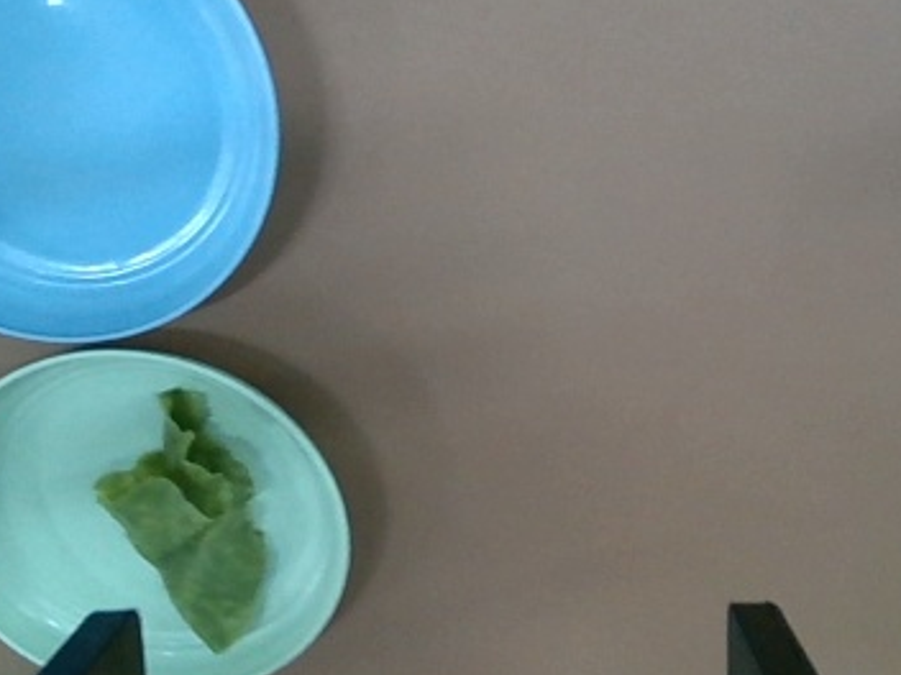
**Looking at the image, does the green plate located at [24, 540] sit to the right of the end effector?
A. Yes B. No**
B

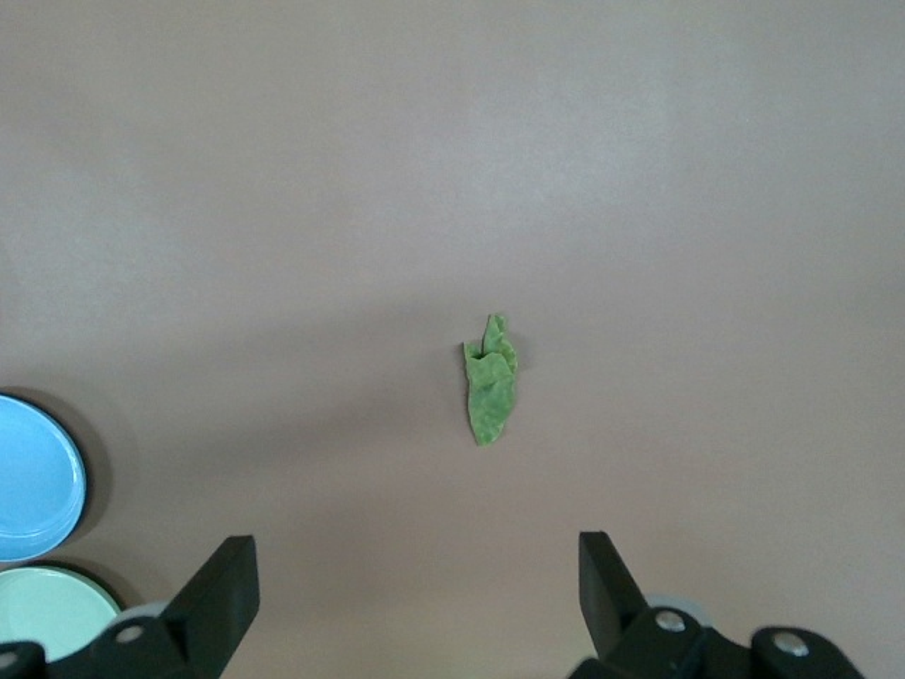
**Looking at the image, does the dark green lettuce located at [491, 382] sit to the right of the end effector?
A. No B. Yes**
B

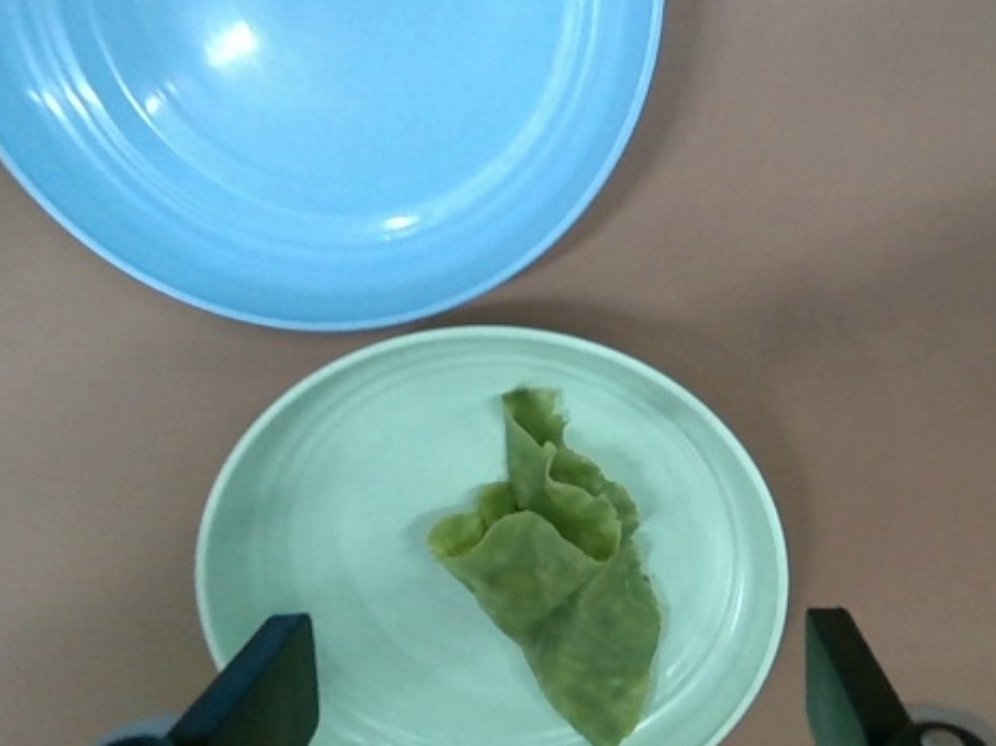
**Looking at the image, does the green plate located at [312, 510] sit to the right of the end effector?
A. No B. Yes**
A

